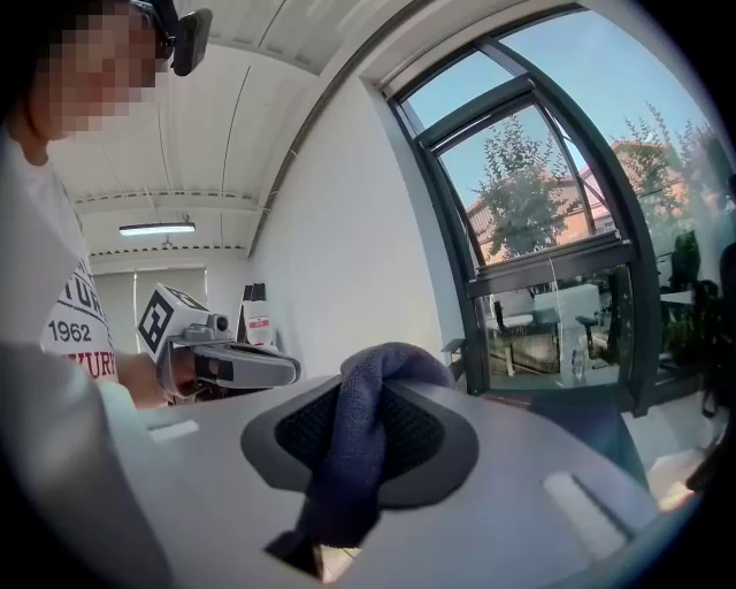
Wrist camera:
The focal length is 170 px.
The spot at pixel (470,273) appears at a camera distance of 28.5 inches.
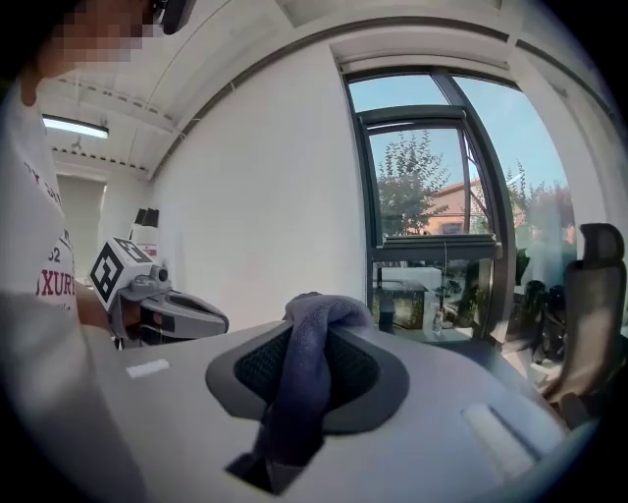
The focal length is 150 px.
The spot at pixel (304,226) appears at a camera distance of 24.0 inches.
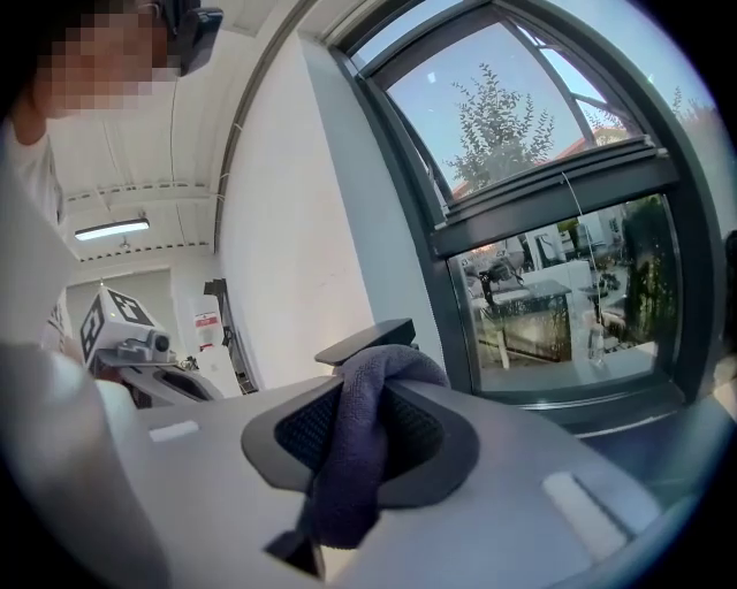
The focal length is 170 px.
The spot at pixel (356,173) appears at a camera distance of 13.3 inches.
